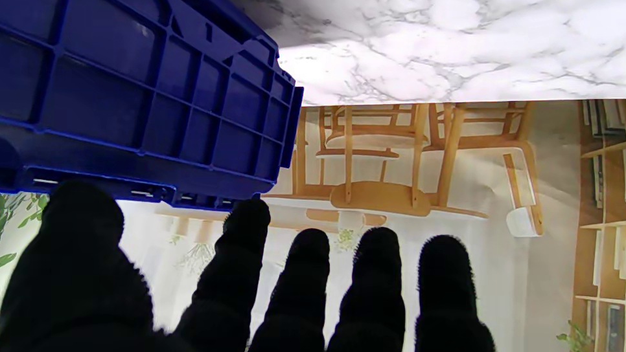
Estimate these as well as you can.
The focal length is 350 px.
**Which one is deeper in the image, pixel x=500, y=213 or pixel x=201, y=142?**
pixel x=500, y=213

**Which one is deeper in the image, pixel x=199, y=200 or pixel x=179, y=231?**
pixel x=179, y=231

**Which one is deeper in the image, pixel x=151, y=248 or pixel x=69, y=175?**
pixel x=151, y=248

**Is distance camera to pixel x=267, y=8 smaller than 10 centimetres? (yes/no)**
no

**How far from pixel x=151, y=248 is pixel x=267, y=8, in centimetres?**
63.1 centimetres

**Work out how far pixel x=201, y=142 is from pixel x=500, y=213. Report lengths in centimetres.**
59.2 centimetres

